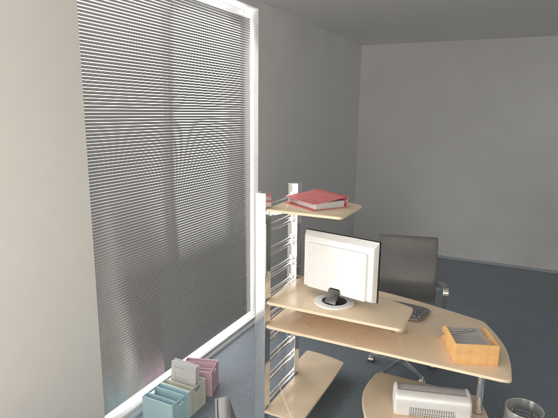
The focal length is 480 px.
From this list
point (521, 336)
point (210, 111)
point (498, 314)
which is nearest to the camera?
point (210, 111)

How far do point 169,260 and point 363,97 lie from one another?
14.9ft

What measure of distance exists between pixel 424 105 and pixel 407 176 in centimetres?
102

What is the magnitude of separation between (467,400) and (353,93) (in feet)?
16.1

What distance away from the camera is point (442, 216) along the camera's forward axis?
22.6ft

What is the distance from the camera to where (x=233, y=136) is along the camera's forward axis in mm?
4223

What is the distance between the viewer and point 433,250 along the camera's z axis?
392 cm

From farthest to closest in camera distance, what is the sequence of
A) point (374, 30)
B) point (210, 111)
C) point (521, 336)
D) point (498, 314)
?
point (374, 30)
point (498, 314)
point (521, 336)
point (210, 111)

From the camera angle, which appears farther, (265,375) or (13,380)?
(265,375)

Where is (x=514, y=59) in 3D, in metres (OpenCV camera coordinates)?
(3.00, -1.90, 6.15)

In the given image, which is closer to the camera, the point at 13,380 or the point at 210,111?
the point at 13,380

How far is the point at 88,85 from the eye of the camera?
2.76 metres

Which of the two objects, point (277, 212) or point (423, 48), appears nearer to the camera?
point (277, 212)

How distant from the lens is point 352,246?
286 cm

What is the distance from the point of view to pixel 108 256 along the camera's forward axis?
303 cm

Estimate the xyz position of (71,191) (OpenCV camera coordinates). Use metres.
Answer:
(-1.14, -0.09, 2.64)

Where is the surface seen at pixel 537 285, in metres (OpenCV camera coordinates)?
(3.14, 0.93, 5.88)

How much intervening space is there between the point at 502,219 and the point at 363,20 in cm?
335

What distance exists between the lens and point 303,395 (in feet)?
10.8

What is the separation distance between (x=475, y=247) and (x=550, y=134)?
177 cm

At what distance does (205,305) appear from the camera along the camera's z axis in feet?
13.4

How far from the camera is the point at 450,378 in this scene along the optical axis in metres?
3.79

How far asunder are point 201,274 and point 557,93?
4.98 m
